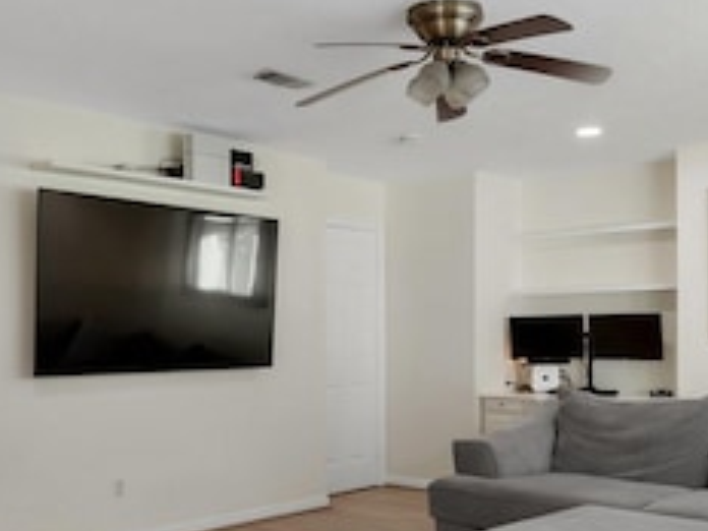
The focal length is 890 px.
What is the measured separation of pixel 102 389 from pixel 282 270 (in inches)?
59.0

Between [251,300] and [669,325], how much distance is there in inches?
111

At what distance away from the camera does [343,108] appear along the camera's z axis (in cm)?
476

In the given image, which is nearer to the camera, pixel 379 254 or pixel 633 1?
pixel 633 1

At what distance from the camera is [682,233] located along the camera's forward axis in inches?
222

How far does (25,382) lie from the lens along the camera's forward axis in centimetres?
446

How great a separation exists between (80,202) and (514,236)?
11.3ft

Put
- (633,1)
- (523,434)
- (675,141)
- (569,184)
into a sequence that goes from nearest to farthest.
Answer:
(633,1) < (523,434) < (675,141) < (569,184)

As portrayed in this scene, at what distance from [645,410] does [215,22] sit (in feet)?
9.61

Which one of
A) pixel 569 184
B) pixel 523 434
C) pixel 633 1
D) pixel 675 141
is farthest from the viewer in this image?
pixel 569 184

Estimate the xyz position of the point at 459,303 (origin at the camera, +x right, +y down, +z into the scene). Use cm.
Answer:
(77, 31, 653)

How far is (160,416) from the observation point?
16.6ft

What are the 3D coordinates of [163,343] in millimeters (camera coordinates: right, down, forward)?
(-1066, 453, 4951)

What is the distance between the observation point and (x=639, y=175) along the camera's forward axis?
6279 millimetres

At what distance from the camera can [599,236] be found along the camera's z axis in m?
6.45

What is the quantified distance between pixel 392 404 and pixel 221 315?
6.91 feet

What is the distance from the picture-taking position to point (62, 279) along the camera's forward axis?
4495 millimetres

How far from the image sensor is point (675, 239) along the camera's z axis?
5.97 meters

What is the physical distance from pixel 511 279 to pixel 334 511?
2248mm

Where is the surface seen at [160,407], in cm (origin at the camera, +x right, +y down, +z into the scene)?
(-112, 84, 508)

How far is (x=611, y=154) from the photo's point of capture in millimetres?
5969

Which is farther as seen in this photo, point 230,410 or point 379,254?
point 379,254

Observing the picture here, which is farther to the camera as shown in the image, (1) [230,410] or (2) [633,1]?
(1) [230,410]
